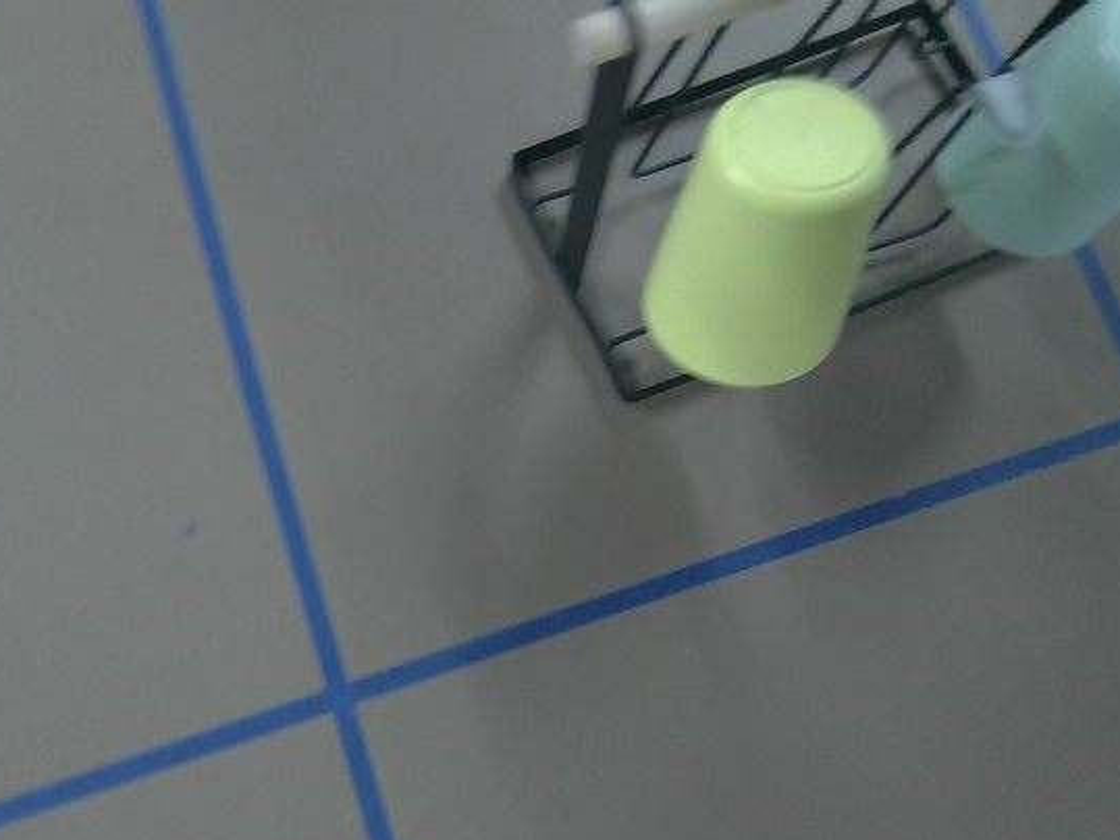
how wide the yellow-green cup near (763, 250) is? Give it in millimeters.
Measured across, the yellow-green cup near (763, 250) comes to 63 millimeters.
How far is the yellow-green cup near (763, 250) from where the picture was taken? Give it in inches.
The camera sees the yellow-green cup near (763, 250) at a depth of 11.9 inches.
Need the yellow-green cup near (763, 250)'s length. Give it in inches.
The longest measurement of the yellow-green cup near (763, 250) is around 4.1 inches.
